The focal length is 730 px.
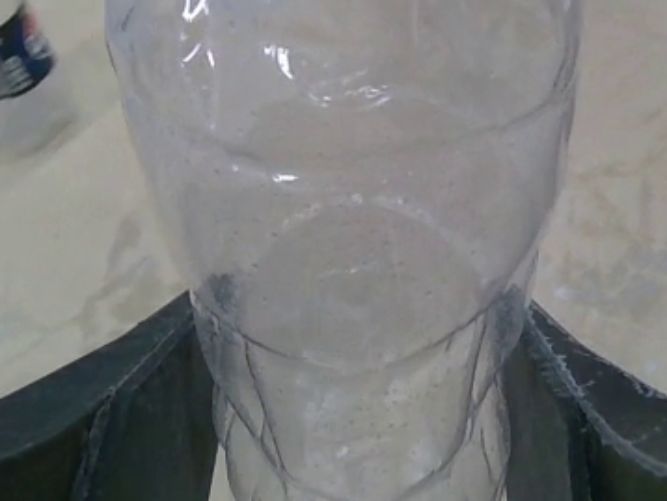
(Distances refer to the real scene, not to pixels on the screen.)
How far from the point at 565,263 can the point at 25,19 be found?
0.990 feet

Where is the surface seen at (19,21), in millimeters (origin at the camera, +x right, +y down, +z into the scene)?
(-156, -114, 367)

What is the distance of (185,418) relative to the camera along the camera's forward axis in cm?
11.9

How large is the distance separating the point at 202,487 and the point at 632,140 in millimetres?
360

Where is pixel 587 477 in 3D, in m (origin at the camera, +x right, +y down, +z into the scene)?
(0.027, 0.024, 0.078)

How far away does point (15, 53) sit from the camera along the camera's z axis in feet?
1.22

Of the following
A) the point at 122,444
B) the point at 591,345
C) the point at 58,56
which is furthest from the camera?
the point at 58,56

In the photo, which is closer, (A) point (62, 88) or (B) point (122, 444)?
(B) point (122, 444)

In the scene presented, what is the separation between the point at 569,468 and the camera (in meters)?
0.09

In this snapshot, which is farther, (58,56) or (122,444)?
(58,56)

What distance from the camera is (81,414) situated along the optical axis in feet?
0.29

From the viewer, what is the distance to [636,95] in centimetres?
43.0

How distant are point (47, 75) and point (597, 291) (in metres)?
0.31

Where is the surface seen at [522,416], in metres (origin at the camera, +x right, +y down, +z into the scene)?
(0.030, 0.026, 0.114)

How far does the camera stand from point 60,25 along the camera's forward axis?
0.48 m

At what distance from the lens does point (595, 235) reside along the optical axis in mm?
375

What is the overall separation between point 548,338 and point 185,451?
0.06 m

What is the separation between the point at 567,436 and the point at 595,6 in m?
0.46

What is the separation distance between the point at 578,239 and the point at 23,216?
0.29 m

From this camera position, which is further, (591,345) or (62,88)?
(62,88)

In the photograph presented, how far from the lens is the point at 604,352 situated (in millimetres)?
339

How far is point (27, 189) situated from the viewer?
40.9cm

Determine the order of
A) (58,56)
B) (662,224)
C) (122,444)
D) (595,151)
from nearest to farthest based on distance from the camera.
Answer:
(122,444), (662,224), (595,151), (58,56)
